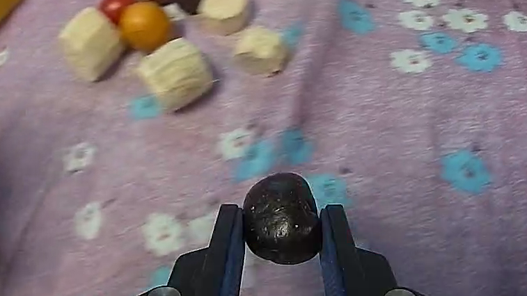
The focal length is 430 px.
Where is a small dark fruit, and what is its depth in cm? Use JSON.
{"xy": [281, 215], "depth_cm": 11.1}
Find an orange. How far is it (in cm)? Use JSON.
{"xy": [146, 26], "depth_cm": 22.8}
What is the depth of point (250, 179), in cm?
18.5
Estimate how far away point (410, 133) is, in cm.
19.1
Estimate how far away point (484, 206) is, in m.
0.162
